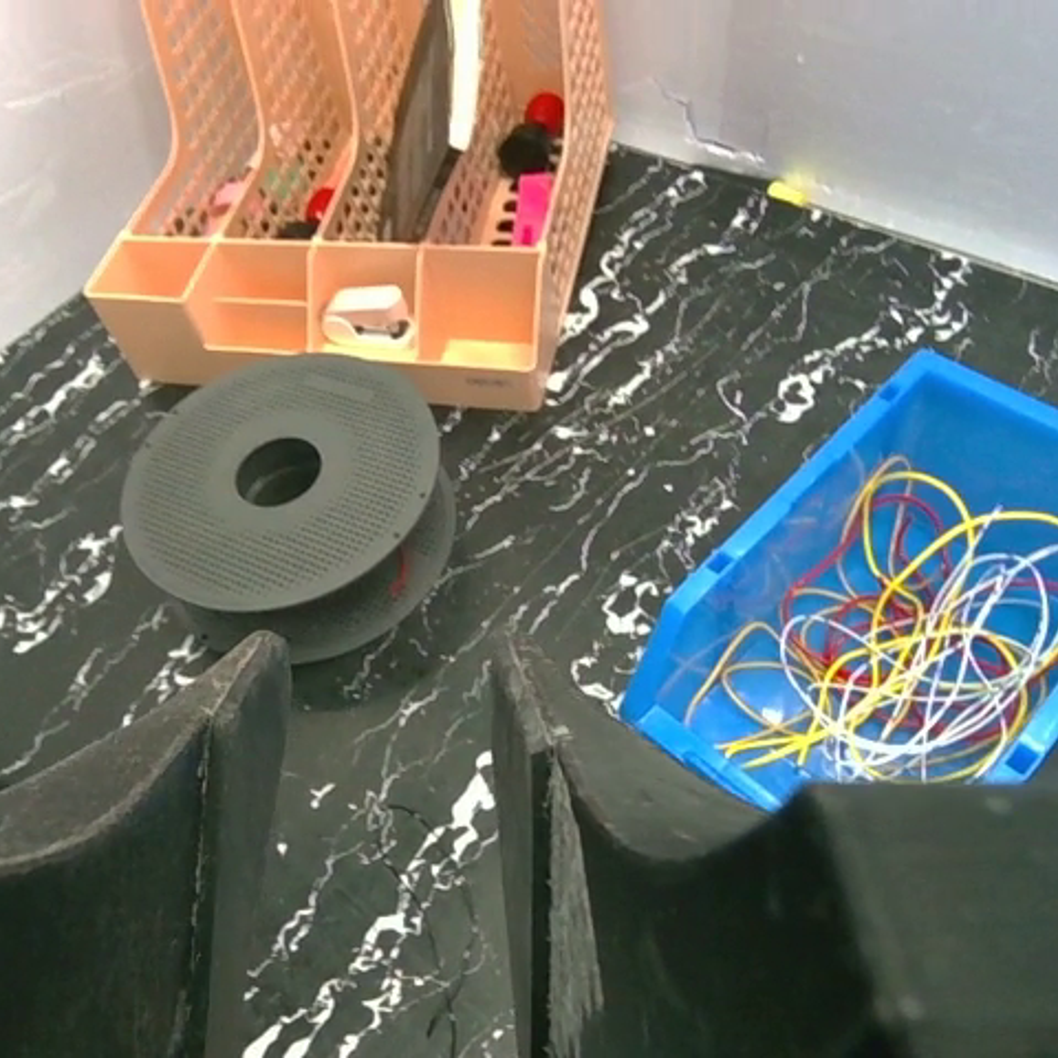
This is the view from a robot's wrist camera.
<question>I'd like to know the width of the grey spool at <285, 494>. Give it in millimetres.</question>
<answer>The grey spool at <285, 494>: about 191 millimetres.</answer>
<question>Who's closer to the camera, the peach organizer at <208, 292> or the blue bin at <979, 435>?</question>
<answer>The blue bin is closer.</answer>
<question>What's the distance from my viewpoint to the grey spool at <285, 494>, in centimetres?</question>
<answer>I'd say 60.6 centimetres.</answer>
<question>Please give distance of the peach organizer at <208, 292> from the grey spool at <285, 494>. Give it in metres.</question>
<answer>It's about 0.181 metres.</answer>
